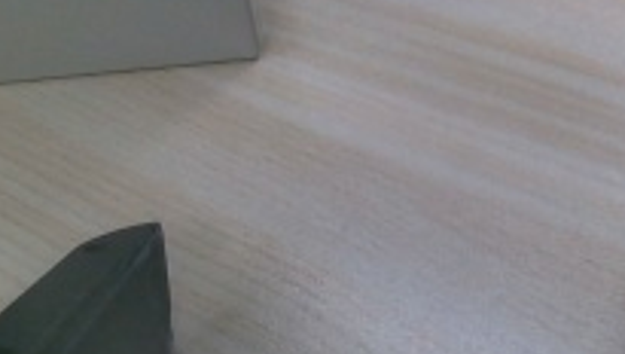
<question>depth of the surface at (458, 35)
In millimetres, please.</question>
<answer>around 140 millimetres</answer>
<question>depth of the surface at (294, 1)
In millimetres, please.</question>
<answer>around 149 millimetres</answer>
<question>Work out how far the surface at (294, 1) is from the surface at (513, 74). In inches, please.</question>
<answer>around 2.0 inches</answer>
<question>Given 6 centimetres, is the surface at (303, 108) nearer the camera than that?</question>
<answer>no</answer>
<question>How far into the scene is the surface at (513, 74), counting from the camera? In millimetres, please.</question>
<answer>around 133 millimetres</answer>
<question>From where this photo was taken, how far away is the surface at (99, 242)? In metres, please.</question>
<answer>around 0.089 metres</answer>
